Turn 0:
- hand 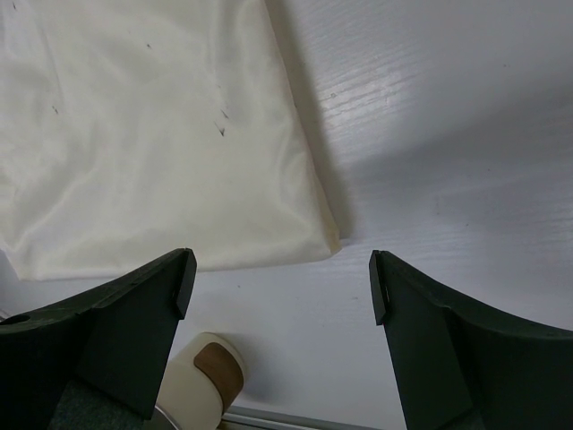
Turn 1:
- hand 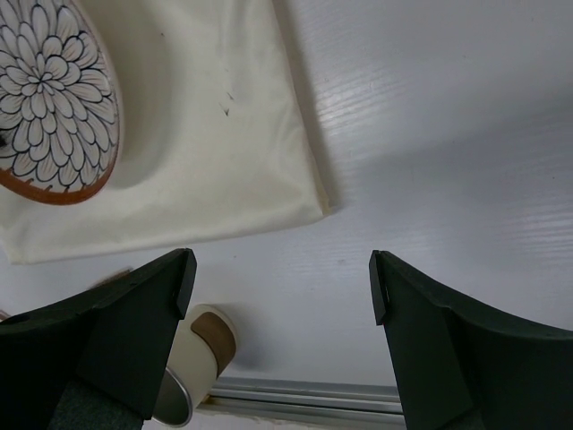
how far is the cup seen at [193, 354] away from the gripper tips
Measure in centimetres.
19.4

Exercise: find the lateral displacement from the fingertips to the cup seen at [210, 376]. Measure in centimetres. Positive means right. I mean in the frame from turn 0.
-6.3

